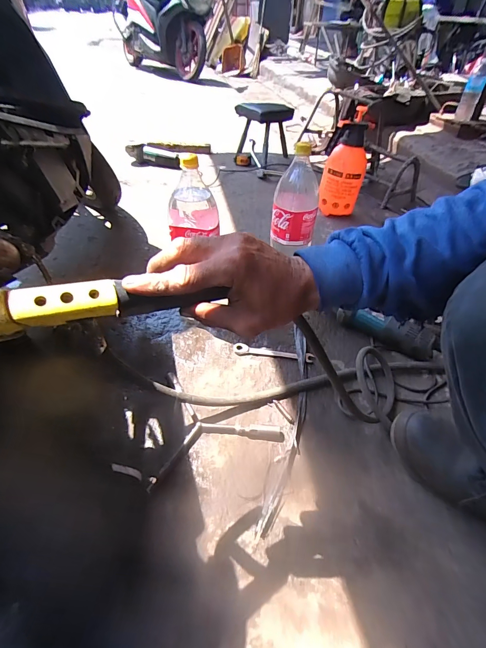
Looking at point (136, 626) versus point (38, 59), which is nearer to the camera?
point (136, 626)

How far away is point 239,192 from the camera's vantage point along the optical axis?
1337 mm

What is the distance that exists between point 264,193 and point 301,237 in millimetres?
652

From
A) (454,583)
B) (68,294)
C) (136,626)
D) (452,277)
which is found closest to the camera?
(68,294)

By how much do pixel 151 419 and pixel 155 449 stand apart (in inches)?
2.20

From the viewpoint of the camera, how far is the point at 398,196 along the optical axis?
1498mm

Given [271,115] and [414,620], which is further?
[271,115]

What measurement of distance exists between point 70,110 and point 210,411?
2.061 feet

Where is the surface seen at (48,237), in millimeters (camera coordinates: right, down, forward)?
(-299, -133, 524)

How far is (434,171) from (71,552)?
181.7 centimetres

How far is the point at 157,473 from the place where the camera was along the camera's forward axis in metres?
0.518

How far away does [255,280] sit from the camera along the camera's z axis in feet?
0.863

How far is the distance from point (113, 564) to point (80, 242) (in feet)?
2.860

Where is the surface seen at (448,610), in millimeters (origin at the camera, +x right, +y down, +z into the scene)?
(246, 343, 409)

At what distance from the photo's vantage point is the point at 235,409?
0.609 meters

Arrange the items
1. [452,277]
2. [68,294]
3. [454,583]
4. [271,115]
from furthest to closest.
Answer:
[271,115] → [454,583] → [452,277] → [68,294]

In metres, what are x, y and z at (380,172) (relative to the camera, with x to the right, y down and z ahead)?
(0.736, -0.812, 1.823)

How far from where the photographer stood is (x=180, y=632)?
384 mm

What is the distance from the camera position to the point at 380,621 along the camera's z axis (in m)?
0.402

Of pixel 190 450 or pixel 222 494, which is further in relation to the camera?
pixel 190 450

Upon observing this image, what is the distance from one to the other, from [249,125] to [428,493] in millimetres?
1534

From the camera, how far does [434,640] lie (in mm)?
390

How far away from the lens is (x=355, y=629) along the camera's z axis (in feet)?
1.297
